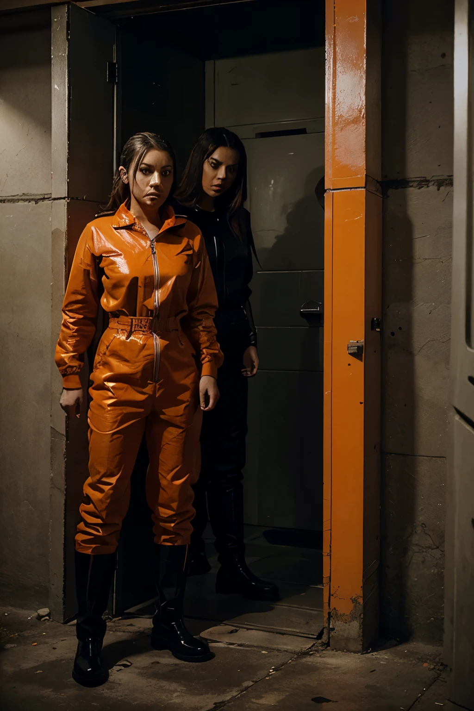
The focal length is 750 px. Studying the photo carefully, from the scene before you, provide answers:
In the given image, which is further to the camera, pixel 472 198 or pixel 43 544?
pixel 43 544

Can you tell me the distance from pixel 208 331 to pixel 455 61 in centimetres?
137

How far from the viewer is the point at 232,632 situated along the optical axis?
2.98 meters

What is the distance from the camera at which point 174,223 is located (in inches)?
106

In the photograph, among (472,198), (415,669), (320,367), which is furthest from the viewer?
(320,367)

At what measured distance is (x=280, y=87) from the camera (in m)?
4.06

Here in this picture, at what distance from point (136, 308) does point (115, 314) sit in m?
0.09

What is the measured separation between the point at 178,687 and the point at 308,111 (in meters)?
2.89

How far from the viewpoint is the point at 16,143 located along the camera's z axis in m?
3.24

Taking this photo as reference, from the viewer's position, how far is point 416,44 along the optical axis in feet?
9.00

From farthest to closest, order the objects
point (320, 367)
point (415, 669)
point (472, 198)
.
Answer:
1. point (320, 367)
2. point (415, 669)
3. point (472, 198)

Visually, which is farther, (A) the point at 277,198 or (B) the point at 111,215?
(A) the point at 277,198

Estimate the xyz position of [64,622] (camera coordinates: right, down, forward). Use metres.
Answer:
(-0.70, 1.09, 3.06)

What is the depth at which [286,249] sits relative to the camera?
406cm

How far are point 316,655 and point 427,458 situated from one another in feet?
2.69

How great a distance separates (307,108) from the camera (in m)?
4.00

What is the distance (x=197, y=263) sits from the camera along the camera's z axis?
2.81 meters

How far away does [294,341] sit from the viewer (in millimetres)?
4055

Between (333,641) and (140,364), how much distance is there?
124cm

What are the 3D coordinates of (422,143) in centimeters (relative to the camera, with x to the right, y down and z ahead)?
(68, -77, 275)

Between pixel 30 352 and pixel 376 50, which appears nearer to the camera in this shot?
pixel 376 50

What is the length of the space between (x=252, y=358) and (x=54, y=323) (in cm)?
87

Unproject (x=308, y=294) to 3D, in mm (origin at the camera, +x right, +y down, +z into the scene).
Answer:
(381, -324, 4008)
